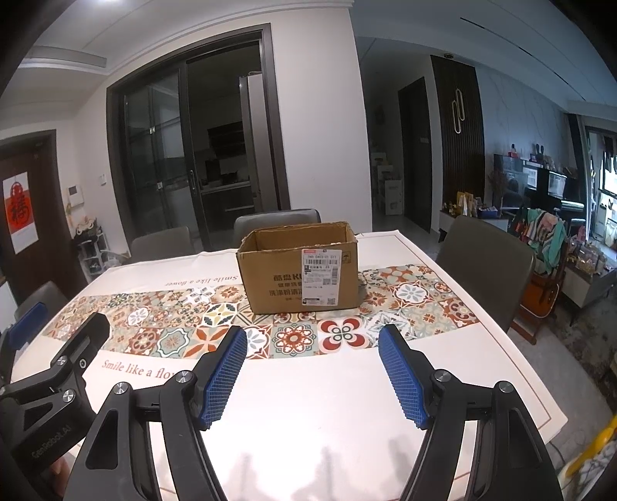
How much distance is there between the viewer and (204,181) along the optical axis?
3566 millimetres

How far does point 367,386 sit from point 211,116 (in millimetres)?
4033

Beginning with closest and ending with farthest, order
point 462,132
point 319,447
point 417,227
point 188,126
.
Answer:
point 319,447, point 188,126, point 462,132, point 417,227

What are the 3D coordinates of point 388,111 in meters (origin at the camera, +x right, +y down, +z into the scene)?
(1.249, -2.542, 3.170)

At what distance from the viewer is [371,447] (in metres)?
0.227

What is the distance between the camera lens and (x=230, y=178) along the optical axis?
356.6 cm

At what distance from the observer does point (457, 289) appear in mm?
497

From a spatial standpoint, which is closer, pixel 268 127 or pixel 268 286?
pixel 268 286

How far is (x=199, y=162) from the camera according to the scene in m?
3.380

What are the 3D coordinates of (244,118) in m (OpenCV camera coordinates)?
(-0.536, -1.174, 1.575)

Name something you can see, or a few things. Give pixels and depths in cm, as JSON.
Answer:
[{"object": "white patterned worktop", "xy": [309, 405], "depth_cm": 29.9}]

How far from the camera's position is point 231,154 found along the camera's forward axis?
3.374m

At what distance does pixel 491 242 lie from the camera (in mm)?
496

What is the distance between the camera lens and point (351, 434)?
24.9 centimetres

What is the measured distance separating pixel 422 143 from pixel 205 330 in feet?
10.566

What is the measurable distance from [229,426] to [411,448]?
0.812ft

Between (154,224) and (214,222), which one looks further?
(214,222)

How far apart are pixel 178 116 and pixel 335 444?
211.3 cm
